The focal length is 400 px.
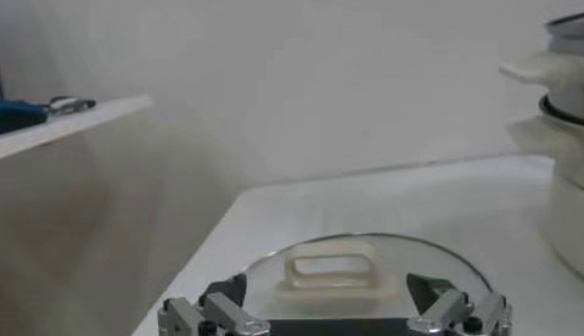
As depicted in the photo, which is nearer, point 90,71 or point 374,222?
point 374,222

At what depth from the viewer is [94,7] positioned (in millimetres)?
730

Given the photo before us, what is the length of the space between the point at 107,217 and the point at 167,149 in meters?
0.220

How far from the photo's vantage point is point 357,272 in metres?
0.361

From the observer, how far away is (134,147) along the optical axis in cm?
79.8

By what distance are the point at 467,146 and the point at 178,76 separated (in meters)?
0.528

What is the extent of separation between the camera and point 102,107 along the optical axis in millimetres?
579

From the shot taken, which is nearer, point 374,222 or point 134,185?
point 374,222

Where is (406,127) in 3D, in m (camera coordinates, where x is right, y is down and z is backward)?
(0.199, -0.070, -0.688)

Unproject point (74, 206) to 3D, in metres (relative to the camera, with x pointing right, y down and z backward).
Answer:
(-0.466, 0.083, -0.868)

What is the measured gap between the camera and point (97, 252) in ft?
2.934

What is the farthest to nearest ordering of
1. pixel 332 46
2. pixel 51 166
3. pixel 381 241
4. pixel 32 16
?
pixel 51 166, pixel 32 16, pixel 332 46, pixel 381 241

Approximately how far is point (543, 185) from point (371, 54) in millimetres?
328

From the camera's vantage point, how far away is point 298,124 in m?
0.723

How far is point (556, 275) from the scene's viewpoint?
0.358 m

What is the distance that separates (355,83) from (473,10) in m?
0.210

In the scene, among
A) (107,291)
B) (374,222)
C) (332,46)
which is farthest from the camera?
(107,291)

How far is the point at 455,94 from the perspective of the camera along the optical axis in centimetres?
65.6

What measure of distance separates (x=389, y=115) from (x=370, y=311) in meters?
0.410

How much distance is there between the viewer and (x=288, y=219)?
598mm

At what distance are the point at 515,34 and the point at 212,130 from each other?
53.3 cm

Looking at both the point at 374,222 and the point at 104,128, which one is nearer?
the point at 374,222

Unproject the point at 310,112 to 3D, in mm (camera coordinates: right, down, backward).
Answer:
(34, -97, -713)
